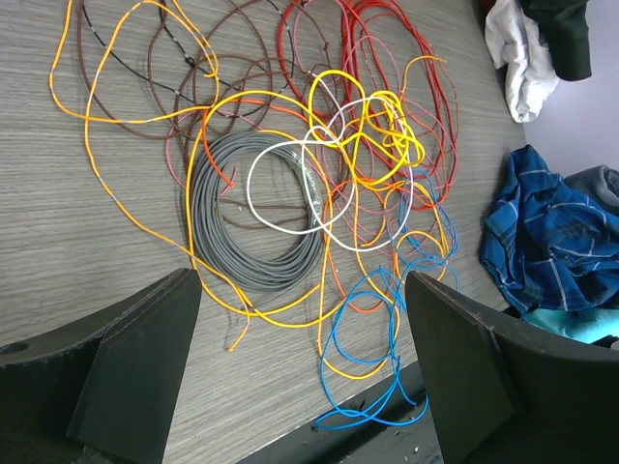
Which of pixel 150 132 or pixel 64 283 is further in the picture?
pixel 150 132

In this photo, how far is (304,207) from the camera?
0.321m

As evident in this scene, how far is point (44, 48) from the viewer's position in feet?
0.709

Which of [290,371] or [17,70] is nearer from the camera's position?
[17,70]

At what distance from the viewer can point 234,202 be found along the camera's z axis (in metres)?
0.277

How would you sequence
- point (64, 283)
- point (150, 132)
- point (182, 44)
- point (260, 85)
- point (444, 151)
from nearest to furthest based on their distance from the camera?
1. point (64, 283)
2. point (150, 132)
3. point (182, 44)
4. point (260, 85)
5. point (444, 151)

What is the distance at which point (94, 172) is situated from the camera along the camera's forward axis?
22.4cm

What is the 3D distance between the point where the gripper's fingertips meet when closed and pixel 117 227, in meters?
0.139

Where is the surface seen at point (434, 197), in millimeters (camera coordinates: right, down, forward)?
(145, -42, 441)

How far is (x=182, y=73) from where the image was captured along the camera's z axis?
26.8 centimetres

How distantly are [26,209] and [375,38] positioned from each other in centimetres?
37.4

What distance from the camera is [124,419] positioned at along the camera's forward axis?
3.46 inches

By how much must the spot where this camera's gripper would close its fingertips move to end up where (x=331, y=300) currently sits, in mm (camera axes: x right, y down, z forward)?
(21, 39, 177)

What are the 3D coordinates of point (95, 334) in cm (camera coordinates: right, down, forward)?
(-4.7, 2.2, 8.2)

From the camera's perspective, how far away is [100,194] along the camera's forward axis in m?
0.224

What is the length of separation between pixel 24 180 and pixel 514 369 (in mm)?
238

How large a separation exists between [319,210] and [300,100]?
10.2 centimetres

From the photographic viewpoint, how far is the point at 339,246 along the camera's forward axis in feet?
1.122

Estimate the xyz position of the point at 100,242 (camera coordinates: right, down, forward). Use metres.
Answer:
(-0.123, 0.005, 0.220)

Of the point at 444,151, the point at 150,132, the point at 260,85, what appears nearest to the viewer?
the point at 150,132

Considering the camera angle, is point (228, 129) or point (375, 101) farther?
point (375, 101)

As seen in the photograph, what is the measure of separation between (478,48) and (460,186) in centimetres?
25.8

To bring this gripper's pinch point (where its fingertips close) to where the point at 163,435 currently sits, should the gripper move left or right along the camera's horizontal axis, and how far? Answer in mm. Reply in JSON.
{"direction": "left", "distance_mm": 40}

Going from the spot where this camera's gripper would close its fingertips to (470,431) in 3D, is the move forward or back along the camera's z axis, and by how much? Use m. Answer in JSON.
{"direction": "back", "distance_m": 0.058}

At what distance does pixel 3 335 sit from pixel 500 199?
0.557 metres

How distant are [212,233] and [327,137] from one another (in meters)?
0.153

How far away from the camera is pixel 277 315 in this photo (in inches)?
11.44
